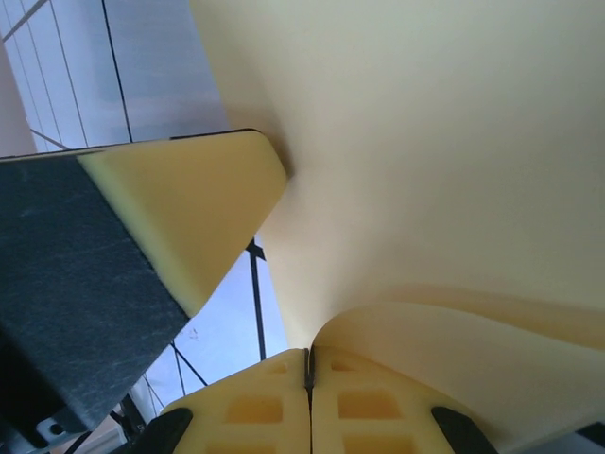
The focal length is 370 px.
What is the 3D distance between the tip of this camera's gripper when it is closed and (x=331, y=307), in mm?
16

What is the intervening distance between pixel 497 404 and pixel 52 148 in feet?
1.456

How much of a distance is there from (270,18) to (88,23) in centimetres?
14.6

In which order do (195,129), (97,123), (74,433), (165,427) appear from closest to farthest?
(165,427)
(74,433)
(195,129)
(97,123)

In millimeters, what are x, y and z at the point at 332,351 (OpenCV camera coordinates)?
(7, 28, 87)

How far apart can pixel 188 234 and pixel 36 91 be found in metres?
0.394

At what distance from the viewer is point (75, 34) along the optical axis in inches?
7.97

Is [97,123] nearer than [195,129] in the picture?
No

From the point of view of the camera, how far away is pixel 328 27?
0.232ft

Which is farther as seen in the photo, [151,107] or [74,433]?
[151,107]

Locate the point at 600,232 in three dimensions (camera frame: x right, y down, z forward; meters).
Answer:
(0.038, 0.000, 0.047)

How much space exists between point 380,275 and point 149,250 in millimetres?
46

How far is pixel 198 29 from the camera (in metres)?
0.106

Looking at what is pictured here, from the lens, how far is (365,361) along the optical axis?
0.081 meters

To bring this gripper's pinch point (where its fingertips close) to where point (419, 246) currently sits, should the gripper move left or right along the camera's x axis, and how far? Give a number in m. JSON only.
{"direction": "right", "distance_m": 0.020}

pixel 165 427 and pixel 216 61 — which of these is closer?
pixel 165 427

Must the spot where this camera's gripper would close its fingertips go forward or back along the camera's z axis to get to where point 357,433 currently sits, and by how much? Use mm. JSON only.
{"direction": "back", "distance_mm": 36}

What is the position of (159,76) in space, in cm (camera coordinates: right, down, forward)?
(-5.2, -5.6, 13.4)

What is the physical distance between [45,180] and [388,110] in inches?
2.35

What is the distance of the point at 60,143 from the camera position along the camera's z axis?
336 mm

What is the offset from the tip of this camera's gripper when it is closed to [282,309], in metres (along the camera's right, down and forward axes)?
(-0.008, -0.010, 0.021)

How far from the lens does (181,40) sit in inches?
4.52

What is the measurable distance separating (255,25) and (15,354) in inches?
3.34

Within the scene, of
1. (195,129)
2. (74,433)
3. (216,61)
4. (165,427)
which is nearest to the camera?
(165,427)

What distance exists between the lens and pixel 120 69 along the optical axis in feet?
0.534

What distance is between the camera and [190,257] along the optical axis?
7.1 centimetres

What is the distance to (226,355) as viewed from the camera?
162 millimetres
